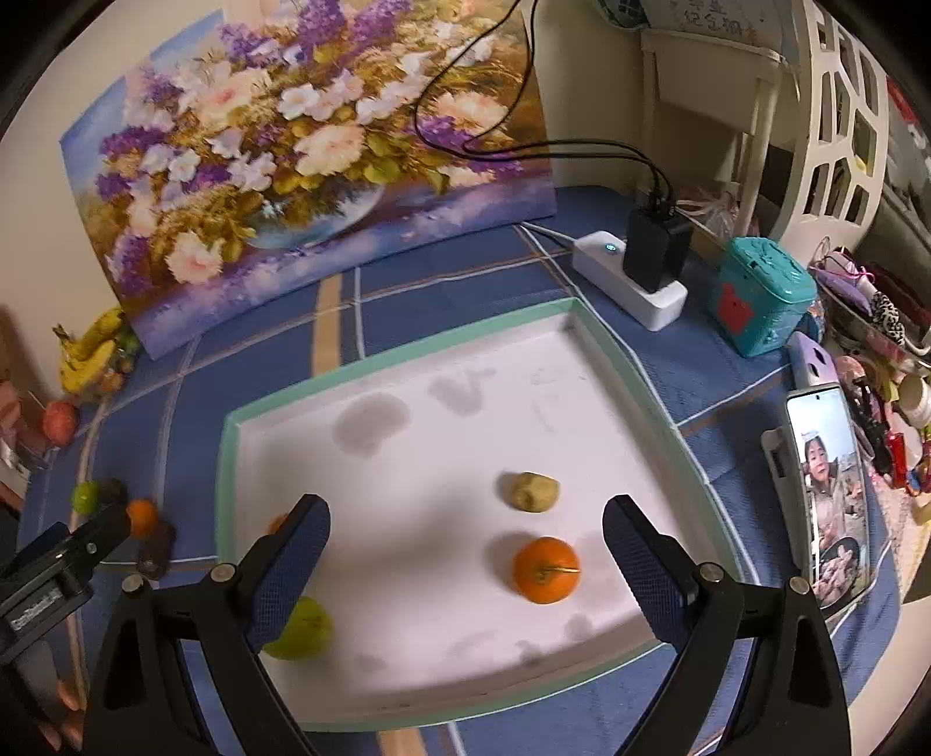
**If the camera rolled a half turn around its lens axis, which side of the image would the green fruit seen at (300,631) be on, left or right?**
right

**Mirror this picture across its vertical midline: is the teal box seen at (763,297) now right or left of centre?**
left

**Pulling the green fruit seen at (300,631) toward the side edge of the photo it's farthest from: left or right?**
right

